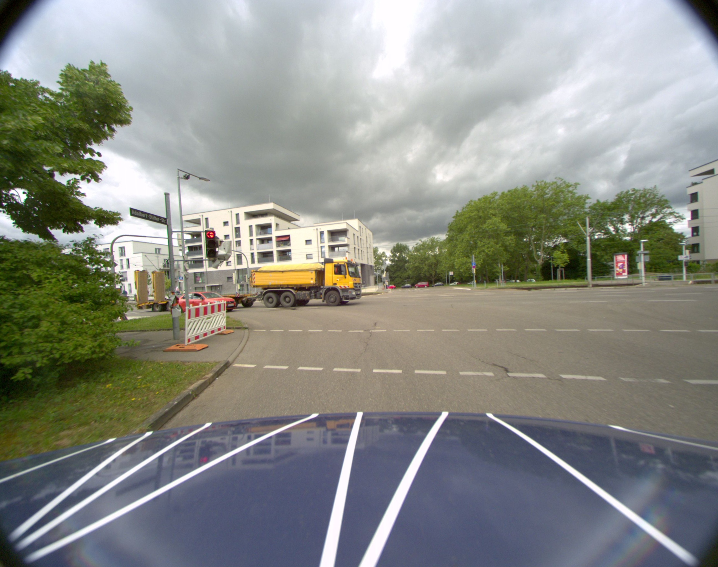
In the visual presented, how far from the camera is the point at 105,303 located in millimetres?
5590

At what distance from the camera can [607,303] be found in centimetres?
1203

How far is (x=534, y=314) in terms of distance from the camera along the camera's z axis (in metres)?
9.91

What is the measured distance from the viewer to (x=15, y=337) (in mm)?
3397

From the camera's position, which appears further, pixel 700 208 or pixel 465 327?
pixel 700 208

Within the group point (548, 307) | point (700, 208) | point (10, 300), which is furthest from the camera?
point (700, 208)

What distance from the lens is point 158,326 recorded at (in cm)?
1140

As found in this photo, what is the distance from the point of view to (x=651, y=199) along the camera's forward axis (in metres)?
42.3

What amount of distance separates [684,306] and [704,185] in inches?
2104

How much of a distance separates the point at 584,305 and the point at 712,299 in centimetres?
598

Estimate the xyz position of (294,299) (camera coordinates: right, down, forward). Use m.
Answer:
(-4.49, 0.90, 17.12)

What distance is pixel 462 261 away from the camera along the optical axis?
45.3 meters

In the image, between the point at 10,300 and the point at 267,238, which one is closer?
the point at 10,300

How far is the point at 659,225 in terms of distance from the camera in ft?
133

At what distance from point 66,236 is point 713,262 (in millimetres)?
64019

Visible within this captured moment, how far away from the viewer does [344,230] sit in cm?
5018

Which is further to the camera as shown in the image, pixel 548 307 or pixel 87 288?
pixel 548 307

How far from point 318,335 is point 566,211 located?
5453cm

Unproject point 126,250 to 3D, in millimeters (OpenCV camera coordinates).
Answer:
(-56039, -8569, 60469)

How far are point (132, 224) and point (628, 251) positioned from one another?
2540 inches

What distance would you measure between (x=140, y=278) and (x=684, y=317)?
1225 inches

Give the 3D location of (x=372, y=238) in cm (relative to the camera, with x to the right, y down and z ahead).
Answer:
(380, -1436, 7637)

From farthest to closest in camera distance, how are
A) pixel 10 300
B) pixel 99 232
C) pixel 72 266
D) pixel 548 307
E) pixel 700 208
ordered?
pixel 700 208 → pixel 548 307 → pixel 99 232 → pixel 72 266 → pixel 10 300
